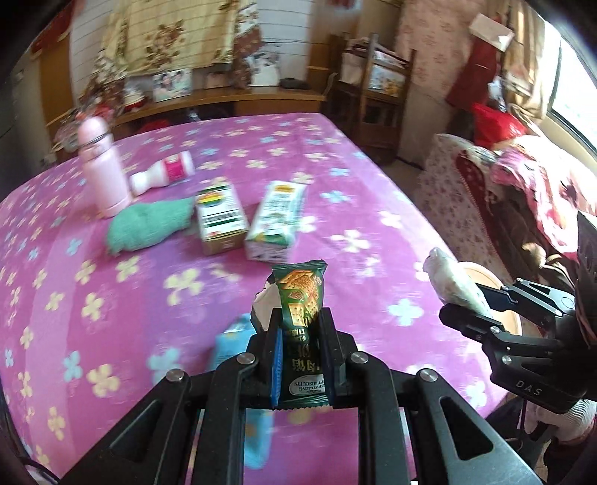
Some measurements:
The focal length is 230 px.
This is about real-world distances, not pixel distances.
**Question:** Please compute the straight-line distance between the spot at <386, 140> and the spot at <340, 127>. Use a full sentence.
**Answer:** The estimated distance from the spot at <340, 127> to the spot at <386, 140> is 0.351 meters.

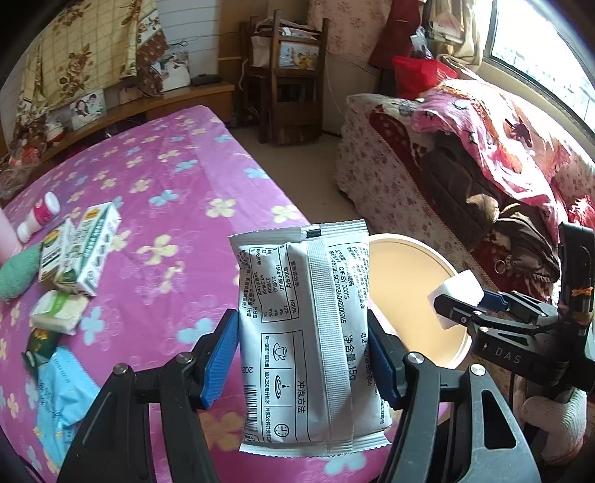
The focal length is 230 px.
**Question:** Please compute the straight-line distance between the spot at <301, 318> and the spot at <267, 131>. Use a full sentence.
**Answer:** The estimated distance from the spot at <267, 131> to the spot at <301, 318> is 1.443 meters.

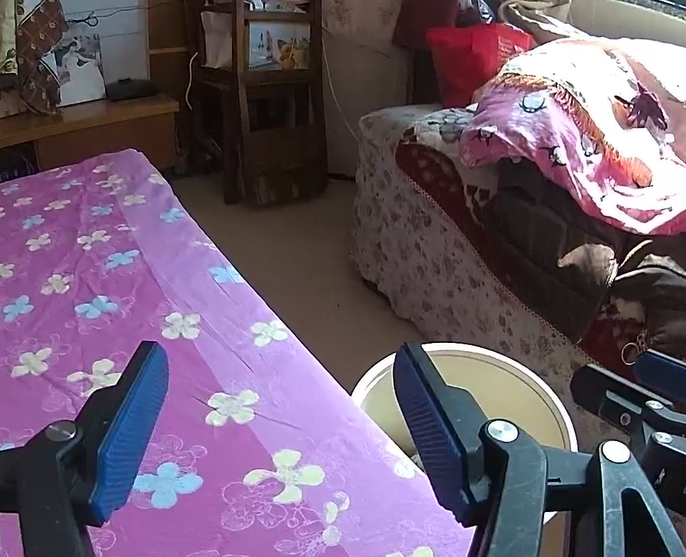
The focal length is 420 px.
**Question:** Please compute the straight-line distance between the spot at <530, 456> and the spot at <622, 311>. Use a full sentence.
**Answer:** The estimated distance from the spot at <622, 311> to the spot at <530, 456> is 0.639 meters.

